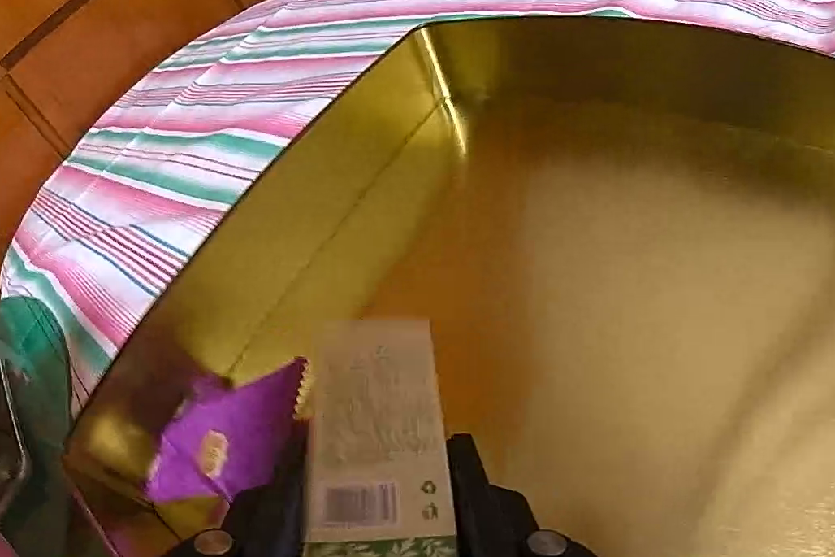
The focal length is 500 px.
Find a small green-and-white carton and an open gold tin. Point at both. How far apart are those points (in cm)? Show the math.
Small green-and-white carton: pixel (378, 439), depth ≈ 10.0 cm
Open gold tin: pixel (754, 267), depth ≈ 14.7 cm
Difference in the image plane ≈ 14.7 cm
Depth difference = 14.7 - 10.0 = 4.7 cm
Straight-line distance = √(difference in the image plane² + depth difference²) = √(14.7² + 4.7²) = 15.4 cm
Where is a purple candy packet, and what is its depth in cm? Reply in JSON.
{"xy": [226, 439], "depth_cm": 14.4}
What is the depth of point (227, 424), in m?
0.148
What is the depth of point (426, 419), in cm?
10.2
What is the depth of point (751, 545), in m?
0.103
